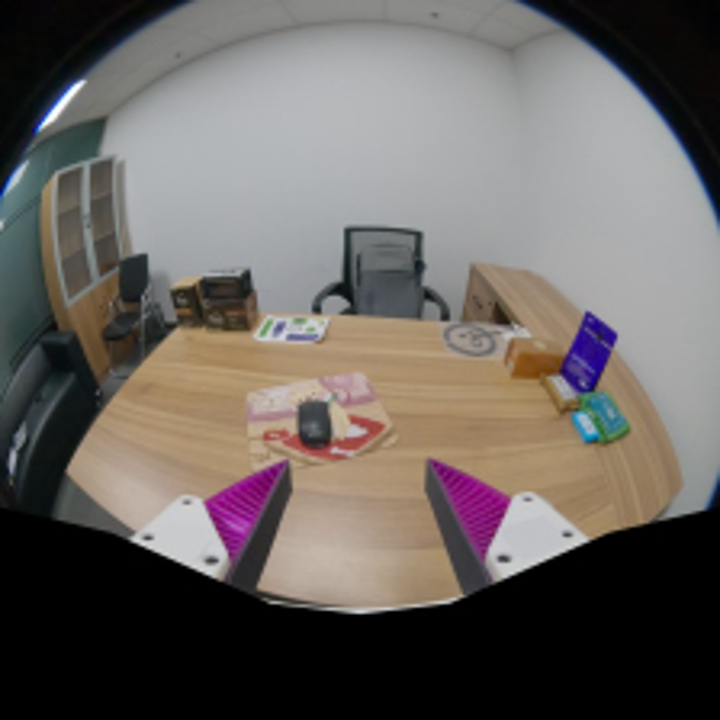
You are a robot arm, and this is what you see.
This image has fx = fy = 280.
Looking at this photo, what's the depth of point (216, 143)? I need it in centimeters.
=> ~134.0 cm.
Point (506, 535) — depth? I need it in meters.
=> ~0.073 m.
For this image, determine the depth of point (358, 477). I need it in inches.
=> ~16.5 in.
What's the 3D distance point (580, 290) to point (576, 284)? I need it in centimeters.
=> ~4.5 cm.
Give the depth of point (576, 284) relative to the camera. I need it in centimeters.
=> ~103.3 cm.
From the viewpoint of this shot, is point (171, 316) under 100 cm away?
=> No.
